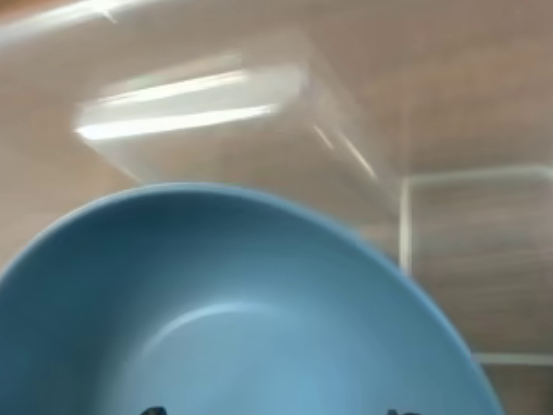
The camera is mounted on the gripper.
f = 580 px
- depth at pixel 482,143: 21.7 cm.
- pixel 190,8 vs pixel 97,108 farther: Pixel 97,108.
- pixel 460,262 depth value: 23.0 cm.
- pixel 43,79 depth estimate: 19.5 cm.
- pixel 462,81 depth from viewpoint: 17.6 cm.
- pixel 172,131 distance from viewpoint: 19.9 cm.
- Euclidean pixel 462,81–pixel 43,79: 13.5 cm.
